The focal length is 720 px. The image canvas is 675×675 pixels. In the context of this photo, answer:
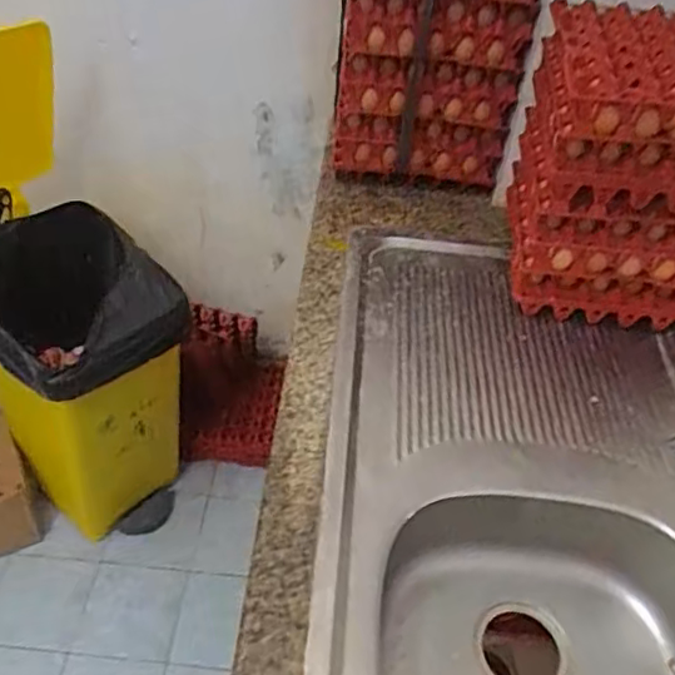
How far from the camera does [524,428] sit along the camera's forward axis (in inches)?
35.61

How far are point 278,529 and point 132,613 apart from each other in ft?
3.046

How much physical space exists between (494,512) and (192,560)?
985 millimetres

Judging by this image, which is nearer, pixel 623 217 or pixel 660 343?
pixel 623 217

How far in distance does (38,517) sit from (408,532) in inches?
44.03

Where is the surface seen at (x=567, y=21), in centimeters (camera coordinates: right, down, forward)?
(30.3, -41.4, 91.8)

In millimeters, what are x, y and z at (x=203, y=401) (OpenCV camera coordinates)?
(-332, 157, 1792)

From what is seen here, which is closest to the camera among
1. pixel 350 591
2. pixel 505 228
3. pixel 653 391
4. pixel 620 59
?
pixel 350 591

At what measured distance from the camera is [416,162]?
1203mm

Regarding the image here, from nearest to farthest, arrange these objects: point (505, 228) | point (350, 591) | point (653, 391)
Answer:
point (350, 591), point (653, 391), point (505, 228)

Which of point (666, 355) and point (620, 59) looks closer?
point (620, 59)

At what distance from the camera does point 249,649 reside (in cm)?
67.2

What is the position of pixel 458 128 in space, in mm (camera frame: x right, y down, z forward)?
(198, -341, 1151)

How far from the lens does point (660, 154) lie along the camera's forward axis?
2.745ft

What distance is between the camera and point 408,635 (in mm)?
841

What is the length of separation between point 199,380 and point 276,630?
113.6 centimetres

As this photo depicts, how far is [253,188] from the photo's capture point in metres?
1.612

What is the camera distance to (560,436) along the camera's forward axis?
90.7 cm

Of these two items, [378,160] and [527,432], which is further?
[378,160]

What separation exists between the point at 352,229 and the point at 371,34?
0.301 meters

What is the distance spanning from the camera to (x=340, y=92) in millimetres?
1140

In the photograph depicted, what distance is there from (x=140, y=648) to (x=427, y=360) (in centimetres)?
92.9

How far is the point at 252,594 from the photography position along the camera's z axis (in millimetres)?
706
